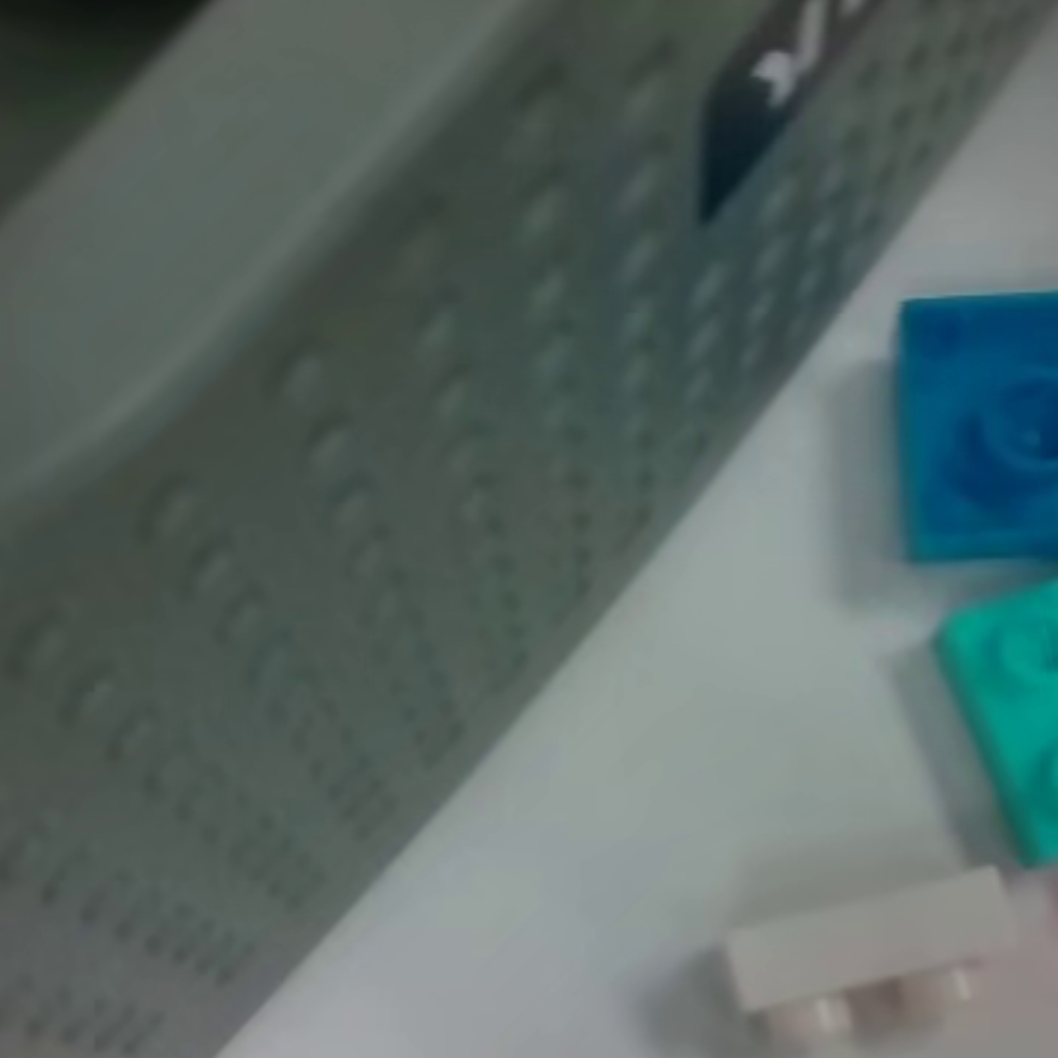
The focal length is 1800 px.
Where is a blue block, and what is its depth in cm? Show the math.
Position in the image: (1041, 450)
Edges: (1032, 293), (1049, 555)
Apparent span = √((1049 − 1032)² + (555 − 293)²) = 263 px
Actual span ≈ 3.4 cm
Depth = focal length × actual span ÷ apparent span = 1800 × 3.4 ÷ 263 = 23.3 cm
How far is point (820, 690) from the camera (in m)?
0.225
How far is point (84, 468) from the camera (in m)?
0.069
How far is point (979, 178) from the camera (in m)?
0.240
